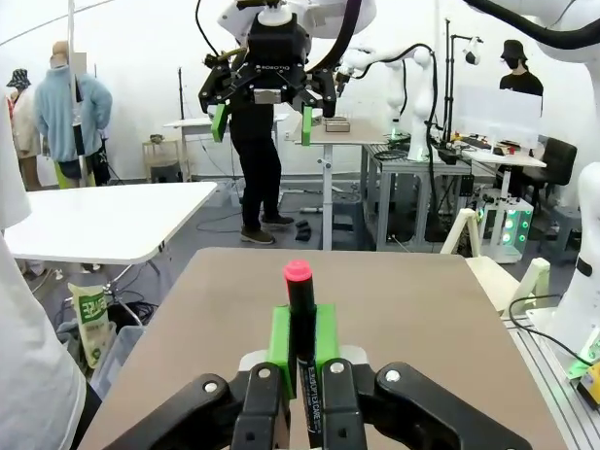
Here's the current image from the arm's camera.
Now find how far the surface at <44, 419> is from the surface at <145, 72>. Use feet. Return JSON. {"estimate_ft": 14.5}
2.3 feet — is the surface at <44, 419> closer than that to the camera? Return JSON. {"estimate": true}
How far into the scene is the surface at <145, 72>, counting from the camera, in feet? Return JSON. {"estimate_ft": 12.7}
Estimate depth: the surface at <554, 333>. Use feet. Return JSON. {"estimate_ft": 2.0}
Need to know the nearer one: the surface at <507, 93> or the surface at <110, 58>. Return JSON. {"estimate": "surface at <507, 93>"}
Estimate the camera's range to the surface at <31, 110>. Use feet. Return JSON. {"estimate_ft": 8.2}
Estimate how far from the lens the surface at <542, 217> is. Use feet. Return JSON. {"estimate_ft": 10.8}
how far apart the surface at <507, 93> and the surface at <31, 110>
Use feet. Return JSON. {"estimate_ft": 13.0}
